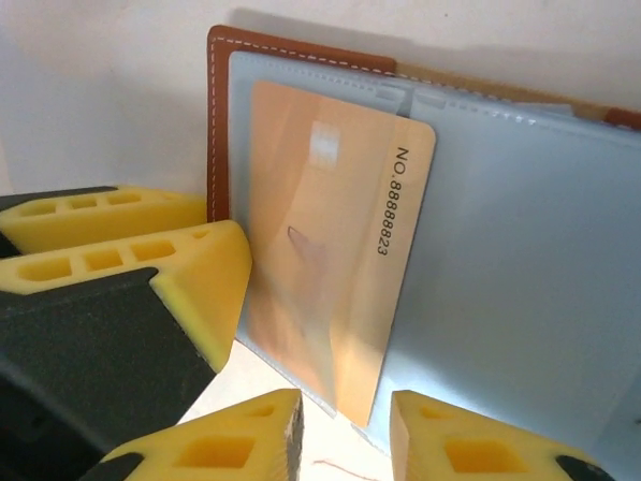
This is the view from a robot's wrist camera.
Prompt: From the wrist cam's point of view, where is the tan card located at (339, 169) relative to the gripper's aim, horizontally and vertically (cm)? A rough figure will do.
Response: Just 0cm to the left and 5cm up.

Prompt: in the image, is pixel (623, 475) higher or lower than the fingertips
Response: In the image, pixel (623, 475) appears lower than the fingertips.

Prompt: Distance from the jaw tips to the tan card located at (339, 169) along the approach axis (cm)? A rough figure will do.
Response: The tan card located at (339, 169) is 3cm ahead.

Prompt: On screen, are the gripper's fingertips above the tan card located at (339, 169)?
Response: No.

